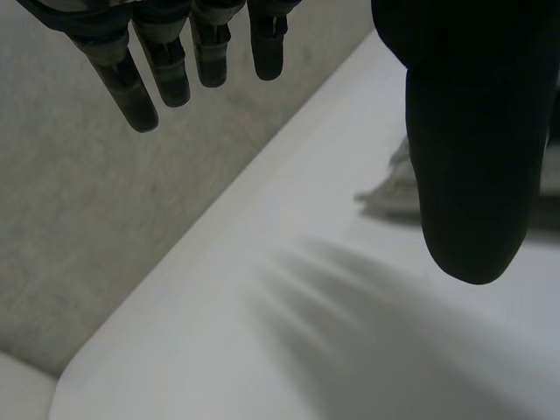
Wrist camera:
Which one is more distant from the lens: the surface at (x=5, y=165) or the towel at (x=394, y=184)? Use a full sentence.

As for the surface at (x=5, y=165) and the towel at (x=394, y=184), the farther away is the surface at (x=5, y=165).

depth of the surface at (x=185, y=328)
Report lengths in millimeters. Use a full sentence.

The surface at (x=185, y=328) has a depth from the camera of 384 mm.

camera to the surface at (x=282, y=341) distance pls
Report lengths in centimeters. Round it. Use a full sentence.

The estimated depth of the surface at (x=282, y=341) from the camera is 26 cm.

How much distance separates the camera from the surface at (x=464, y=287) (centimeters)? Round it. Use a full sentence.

The camera sees the surface at (x=464, y=287) at a depth of 19 cm.

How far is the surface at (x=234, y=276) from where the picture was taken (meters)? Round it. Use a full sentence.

In camera coordinates, the surface at (x=234, y=276) has a depth of 0.39 m.

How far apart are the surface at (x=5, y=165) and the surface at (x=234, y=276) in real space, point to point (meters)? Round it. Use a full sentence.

The 3D distance between the surface at (x=5, y=165) and the surface at (x=234, y=276) comes to 0.42 m.

